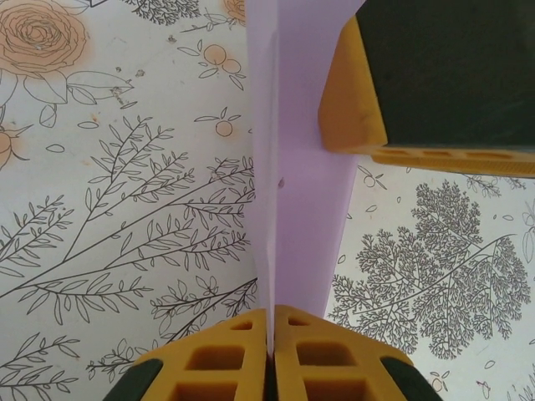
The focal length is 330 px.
<question>how far is the hand from the layered lilac paper near x=296, y=215 at the finger tips
Report lengths in m. Digits only.</question>
<answer>0.066</answer>
